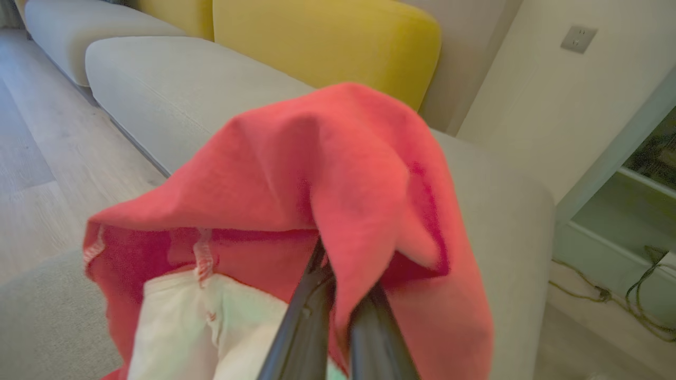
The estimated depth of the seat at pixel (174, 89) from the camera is 29.2 in.
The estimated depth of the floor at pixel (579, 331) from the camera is 28.6 in.
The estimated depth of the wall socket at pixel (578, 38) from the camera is 32.7 in.
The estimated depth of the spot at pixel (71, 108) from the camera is 48.3 in.
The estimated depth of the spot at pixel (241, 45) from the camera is 50.9 in.
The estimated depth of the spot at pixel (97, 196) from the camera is 33.2 in.
